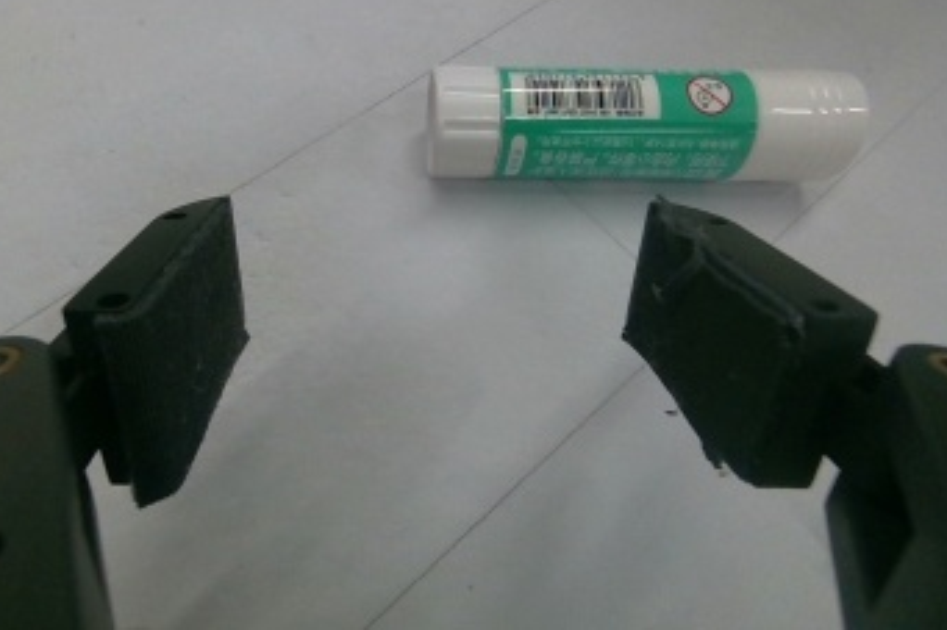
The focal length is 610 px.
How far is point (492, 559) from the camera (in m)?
0.115
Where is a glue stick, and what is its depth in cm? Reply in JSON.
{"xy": [526, 123], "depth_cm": 13.0}
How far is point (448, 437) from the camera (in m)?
0.124
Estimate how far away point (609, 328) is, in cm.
13.5
